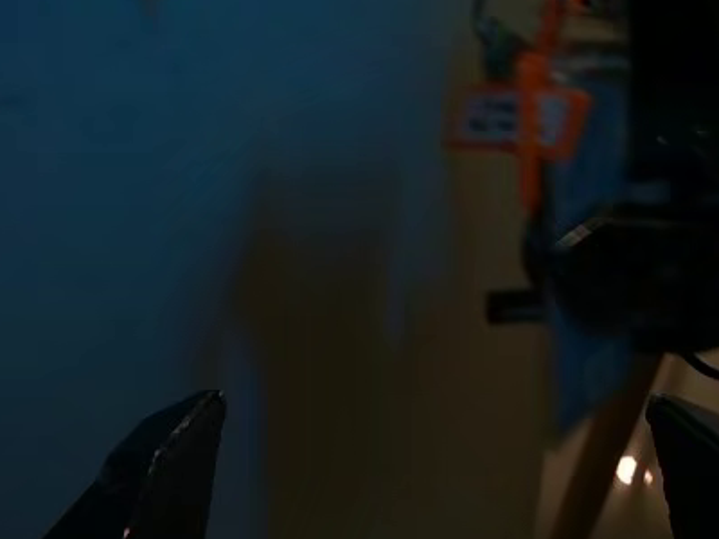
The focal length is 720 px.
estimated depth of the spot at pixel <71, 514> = 3.0 in.
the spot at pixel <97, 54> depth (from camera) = 6.1 in.
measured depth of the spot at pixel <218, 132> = 7.5 in.
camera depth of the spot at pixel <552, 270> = 6.1 in.
